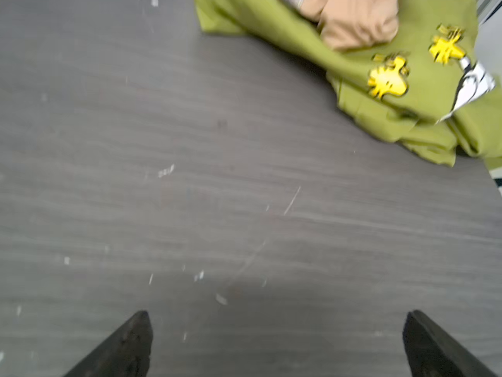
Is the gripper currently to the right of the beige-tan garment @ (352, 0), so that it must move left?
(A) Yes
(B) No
B
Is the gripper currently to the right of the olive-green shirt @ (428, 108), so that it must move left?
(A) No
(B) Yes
A
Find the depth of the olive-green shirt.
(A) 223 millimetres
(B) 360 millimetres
A
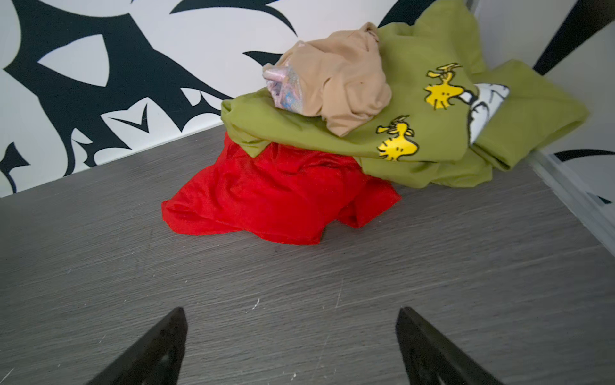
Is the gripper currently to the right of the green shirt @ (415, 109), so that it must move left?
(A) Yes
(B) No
B
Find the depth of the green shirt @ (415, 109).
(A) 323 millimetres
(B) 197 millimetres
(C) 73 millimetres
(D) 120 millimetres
B
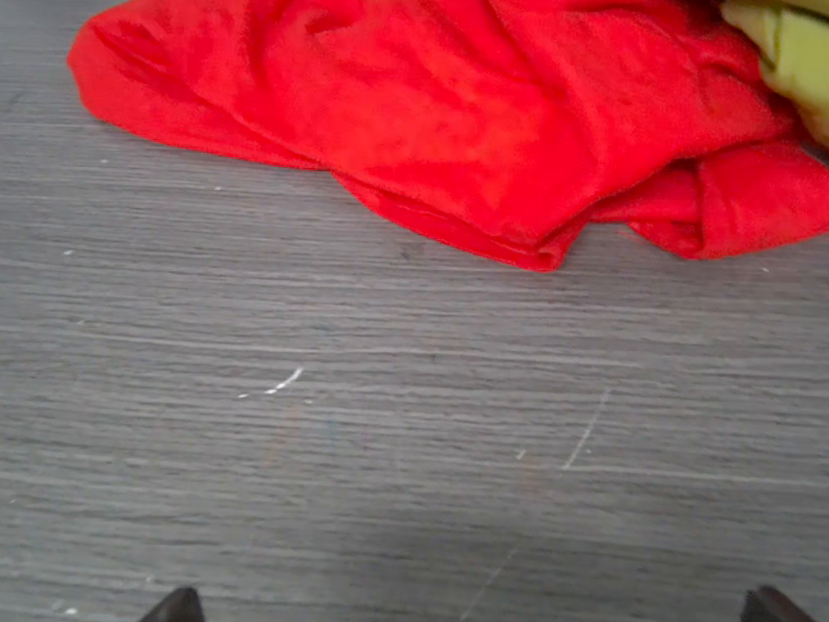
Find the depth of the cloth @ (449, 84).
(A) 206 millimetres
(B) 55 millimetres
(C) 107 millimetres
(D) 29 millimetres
A
